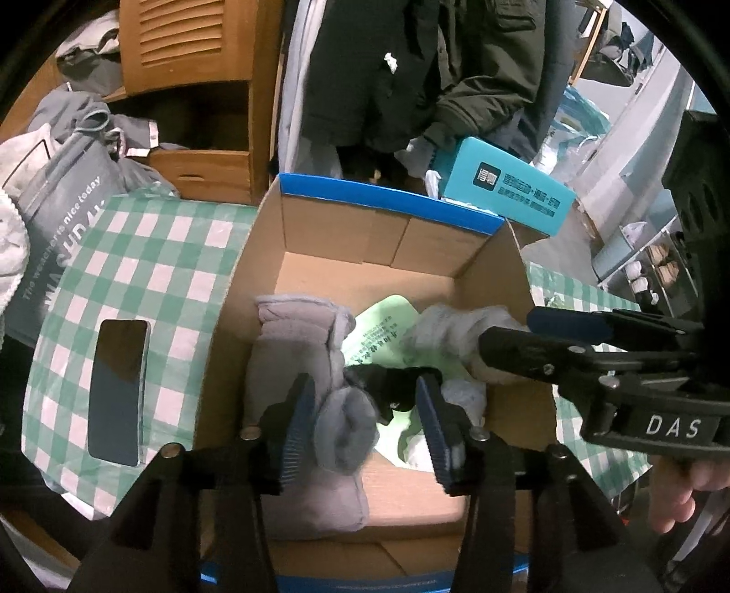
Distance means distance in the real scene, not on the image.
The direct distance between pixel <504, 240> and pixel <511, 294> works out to 56 mm.
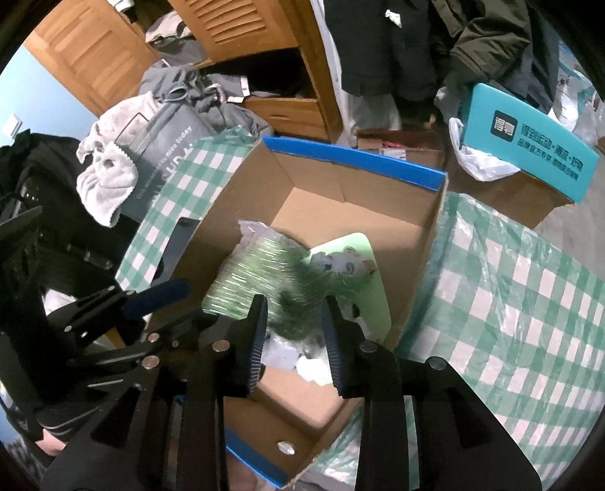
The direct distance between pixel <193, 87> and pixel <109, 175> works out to 504 mm.
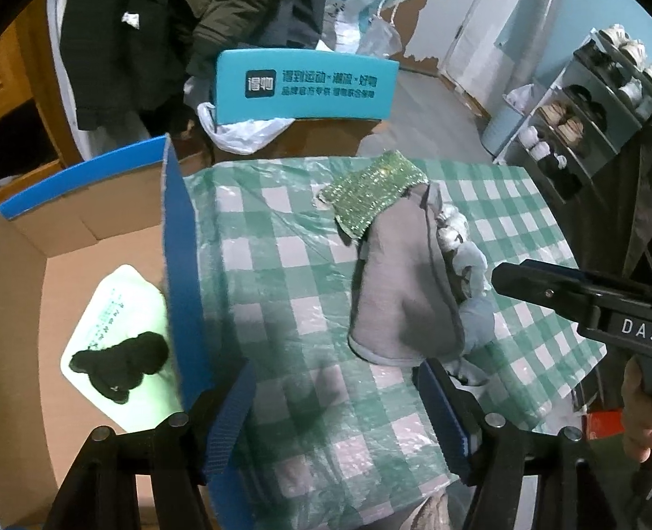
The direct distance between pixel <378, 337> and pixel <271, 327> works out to 95 mm.
